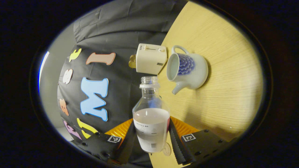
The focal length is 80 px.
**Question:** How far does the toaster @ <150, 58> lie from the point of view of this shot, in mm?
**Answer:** 343 mm from the camera.

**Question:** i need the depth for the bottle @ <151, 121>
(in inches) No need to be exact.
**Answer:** I'd say 4 in.

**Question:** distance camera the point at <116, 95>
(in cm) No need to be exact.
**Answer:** Roughly 51 cm from the viewpoint.

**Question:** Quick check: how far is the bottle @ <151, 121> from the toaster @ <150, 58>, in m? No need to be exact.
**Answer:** The distance is about 0.33 m.

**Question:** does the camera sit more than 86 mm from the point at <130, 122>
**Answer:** Yes

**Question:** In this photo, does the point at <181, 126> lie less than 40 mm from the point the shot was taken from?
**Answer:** No

